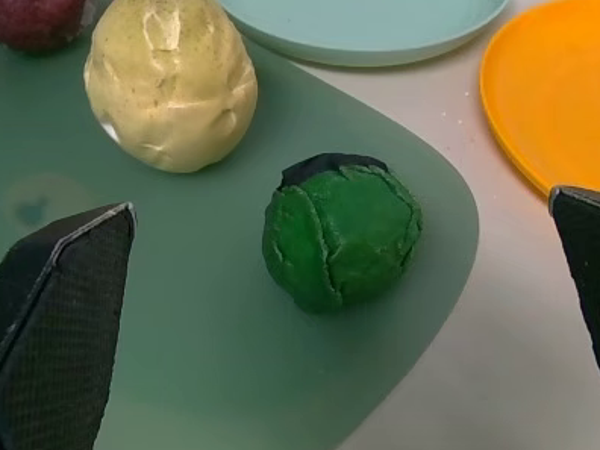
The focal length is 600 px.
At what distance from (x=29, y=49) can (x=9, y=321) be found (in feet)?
0.954

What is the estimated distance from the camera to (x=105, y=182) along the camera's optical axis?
268mm

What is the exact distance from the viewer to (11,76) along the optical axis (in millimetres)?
314

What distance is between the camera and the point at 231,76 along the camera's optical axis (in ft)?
0.771

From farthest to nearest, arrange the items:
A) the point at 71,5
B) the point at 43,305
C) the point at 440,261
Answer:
the point at 71,5
the point at 440,261
the point at 43,305

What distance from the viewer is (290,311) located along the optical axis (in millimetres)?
229

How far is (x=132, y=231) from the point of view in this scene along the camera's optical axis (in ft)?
0.318

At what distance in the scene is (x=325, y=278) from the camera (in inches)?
8.00

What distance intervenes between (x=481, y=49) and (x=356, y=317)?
0.190 meters

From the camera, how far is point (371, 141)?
28.6 centimetres

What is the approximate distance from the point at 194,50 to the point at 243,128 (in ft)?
0.140

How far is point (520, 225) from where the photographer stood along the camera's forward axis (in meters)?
0.257

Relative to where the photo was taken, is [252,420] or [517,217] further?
[517,217]

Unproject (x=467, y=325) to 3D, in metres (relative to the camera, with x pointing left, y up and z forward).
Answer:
(-0.063, -0.037, 0.228)

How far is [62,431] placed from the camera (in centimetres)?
7.0

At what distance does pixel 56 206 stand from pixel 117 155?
0.123ft

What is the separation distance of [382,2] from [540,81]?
0.109 meters

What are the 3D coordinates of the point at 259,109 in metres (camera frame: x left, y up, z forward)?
(0.020, 0.058, 0.299)

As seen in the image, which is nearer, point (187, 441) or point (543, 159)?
point (187, 441)

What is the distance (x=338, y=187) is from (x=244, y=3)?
0.203m

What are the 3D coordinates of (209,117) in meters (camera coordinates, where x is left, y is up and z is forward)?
(0.035, 0.043, 0.234)

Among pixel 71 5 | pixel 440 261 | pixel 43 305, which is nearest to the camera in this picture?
pixel 43 305
